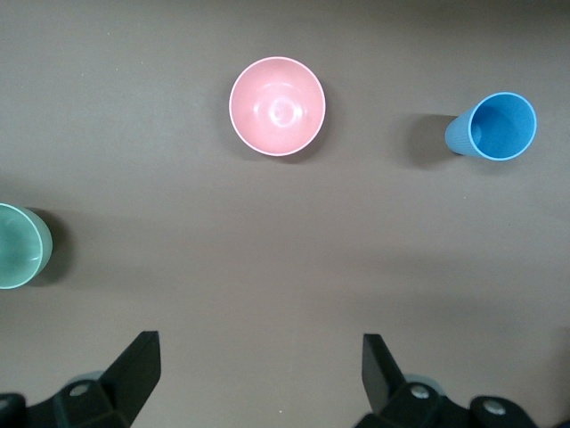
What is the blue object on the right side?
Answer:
A cup
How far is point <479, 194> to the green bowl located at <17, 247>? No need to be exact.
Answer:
Approx. 30 inches
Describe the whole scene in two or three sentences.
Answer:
A plain grey surface is seen from above with a pink bowl near the top, a blue cup at the right and a pale green cup-like container cut off by the left edge. Two black gripper fingers with visible screws reach in from the bottom of the picture.
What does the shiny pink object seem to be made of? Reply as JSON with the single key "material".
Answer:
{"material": "plastic"}
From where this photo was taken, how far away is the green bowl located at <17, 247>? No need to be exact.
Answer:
Approx. 22 inches
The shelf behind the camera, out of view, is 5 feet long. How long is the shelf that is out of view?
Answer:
5 feet
